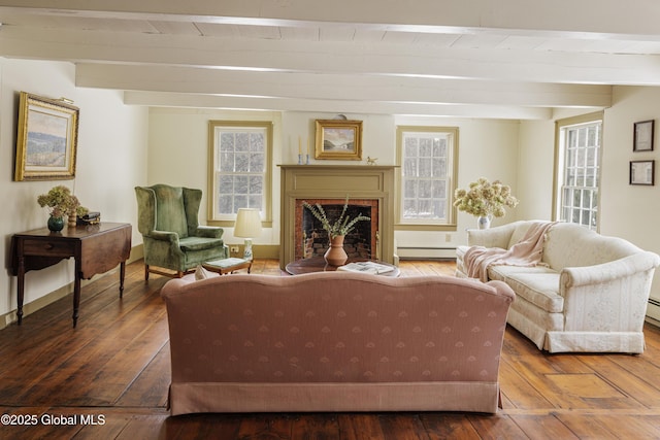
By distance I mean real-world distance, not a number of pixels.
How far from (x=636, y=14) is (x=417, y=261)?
536 centimetres

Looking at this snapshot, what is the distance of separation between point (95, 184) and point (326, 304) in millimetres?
4358

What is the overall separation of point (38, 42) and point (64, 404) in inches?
105

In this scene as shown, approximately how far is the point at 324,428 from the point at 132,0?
2.52 metres

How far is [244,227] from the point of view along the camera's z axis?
709 centimetres

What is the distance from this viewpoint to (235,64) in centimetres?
396

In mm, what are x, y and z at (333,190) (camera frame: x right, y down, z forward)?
(49, -406, 6977)

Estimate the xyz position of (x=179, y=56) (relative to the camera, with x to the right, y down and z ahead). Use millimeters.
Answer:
(-1143, -1249, 3914)

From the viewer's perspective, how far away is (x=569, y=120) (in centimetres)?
646

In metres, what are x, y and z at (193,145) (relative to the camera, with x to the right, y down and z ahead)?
(-2.06, -1.12, 7.75)

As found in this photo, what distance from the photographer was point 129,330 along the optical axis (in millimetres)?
4246

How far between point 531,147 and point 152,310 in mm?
5705

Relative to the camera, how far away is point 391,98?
5441 millimetres

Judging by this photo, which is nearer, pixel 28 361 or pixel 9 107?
pixel 28 361

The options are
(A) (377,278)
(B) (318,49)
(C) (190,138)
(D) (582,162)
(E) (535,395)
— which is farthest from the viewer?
(C) (190,138)

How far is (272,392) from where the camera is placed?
2.70 m

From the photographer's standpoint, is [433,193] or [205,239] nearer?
[205,239]

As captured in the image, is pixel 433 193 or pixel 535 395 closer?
pixel 535 395

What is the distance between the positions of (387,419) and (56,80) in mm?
4331

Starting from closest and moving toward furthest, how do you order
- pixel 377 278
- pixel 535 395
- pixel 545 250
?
pixel 377 278 → pixel 535 395 → pixel 545 250

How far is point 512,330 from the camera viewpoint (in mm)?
4547

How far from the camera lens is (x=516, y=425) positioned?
8.73 feet

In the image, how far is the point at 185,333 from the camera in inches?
104
